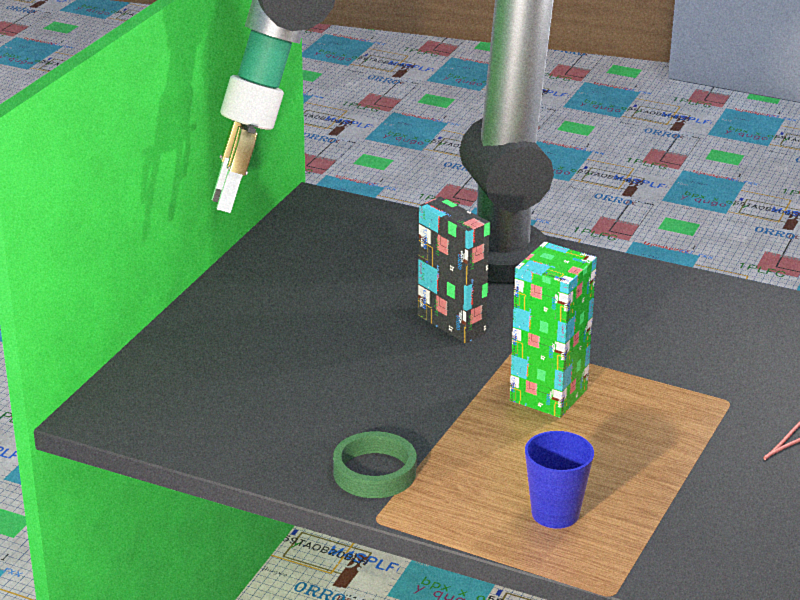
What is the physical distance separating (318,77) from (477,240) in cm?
228.3

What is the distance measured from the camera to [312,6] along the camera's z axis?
7.192 feet

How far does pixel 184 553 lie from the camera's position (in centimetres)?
256.3

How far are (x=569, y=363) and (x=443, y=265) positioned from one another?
23.5cm

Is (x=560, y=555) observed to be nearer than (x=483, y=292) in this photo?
Yes

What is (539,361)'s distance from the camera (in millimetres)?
2114

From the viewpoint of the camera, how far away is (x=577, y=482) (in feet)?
6.303

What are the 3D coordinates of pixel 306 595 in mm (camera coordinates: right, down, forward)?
(-144, 456, 2776)

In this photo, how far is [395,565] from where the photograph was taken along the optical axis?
2838 millimetres

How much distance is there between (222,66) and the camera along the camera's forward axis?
92.32 inches

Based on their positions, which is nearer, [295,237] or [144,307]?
[144,307]

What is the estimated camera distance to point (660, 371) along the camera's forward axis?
2225 mm

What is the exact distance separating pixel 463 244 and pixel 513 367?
173 mm

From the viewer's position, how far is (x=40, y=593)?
2236mm

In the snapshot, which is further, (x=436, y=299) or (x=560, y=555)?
(x=436, y=299)

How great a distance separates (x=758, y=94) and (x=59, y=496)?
260.2 cm

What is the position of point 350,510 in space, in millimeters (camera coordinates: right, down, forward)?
(-55, 232, 1985)
